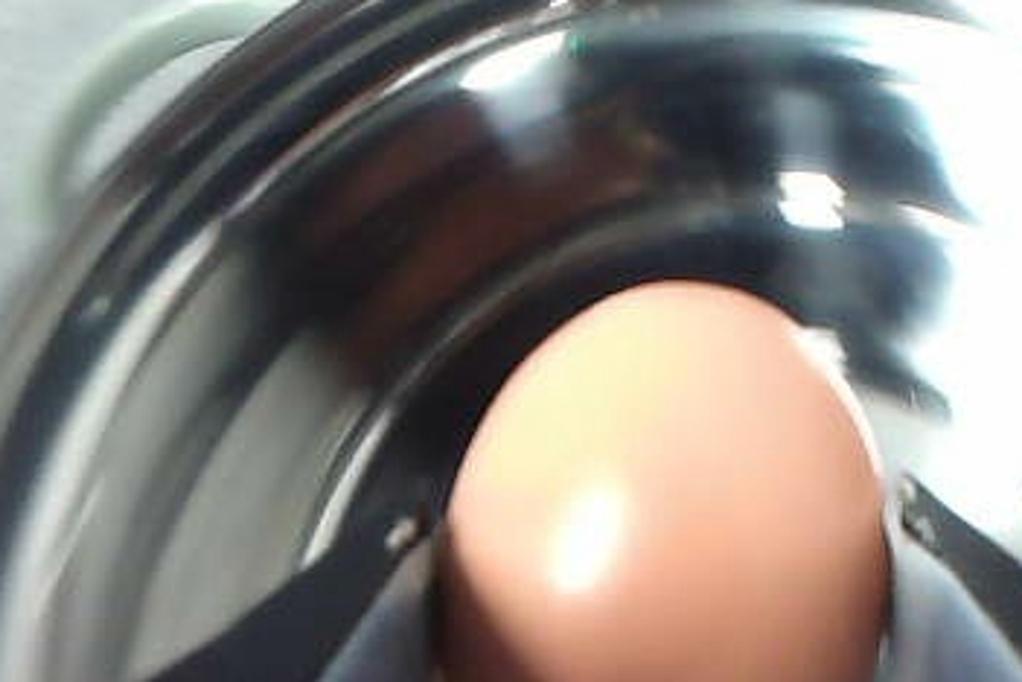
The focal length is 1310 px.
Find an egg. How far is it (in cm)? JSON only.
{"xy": [662, 552], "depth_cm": 10.6}
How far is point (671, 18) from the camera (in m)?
0.235
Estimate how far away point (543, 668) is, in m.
0.108
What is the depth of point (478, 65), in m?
0.247
